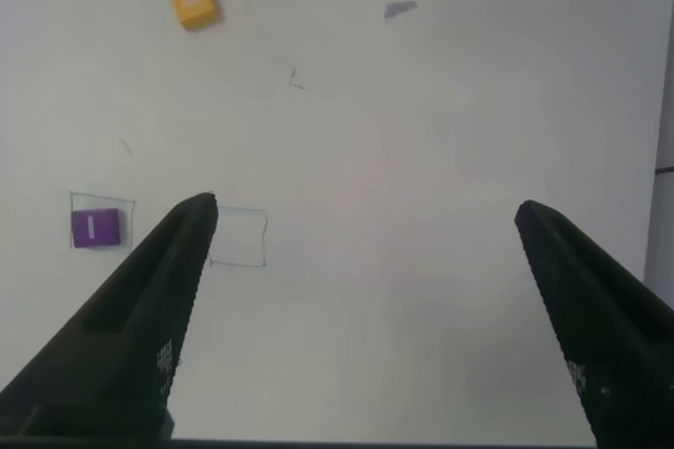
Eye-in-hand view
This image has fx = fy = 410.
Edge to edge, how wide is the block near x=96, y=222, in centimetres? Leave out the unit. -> 3.5
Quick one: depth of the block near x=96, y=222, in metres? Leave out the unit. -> 0.318
